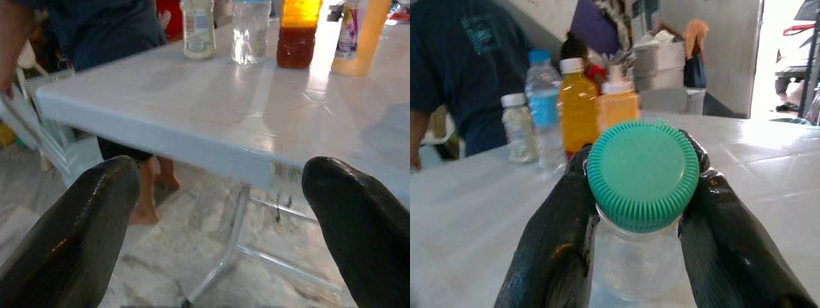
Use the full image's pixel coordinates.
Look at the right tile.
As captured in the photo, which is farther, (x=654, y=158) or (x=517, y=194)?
(x=517, y=194)

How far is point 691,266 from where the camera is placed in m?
0.073

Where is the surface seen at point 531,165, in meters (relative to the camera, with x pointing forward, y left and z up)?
(0.519, 0.166, -0.029)

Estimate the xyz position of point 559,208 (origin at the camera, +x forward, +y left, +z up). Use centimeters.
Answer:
(6.4, 1.4, -1.4)

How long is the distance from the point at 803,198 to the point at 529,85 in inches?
16.78

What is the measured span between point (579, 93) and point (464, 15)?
2.434 feet

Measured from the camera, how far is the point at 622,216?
68 mm

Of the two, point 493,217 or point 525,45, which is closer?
point 493,217

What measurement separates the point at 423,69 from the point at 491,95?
0.211 metres

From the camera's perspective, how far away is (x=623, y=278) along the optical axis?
24.1cm

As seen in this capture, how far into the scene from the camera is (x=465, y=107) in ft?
2.832

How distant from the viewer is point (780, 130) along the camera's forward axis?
0.579 metres

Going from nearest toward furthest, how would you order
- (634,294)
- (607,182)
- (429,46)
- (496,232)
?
(607,182) < (634,294) < (496,232) < (429,46)

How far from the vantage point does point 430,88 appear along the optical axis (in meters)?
0.834

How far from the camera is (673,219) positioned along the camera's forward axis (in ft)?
0.234

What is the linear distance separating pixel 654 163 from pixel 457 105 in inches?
37.91

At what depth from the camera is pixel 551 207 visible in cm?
6.5

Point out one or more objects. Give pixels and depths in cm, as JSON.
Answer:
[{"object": "green ribbed cap", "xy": [642, 174], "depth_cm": 7.1}]
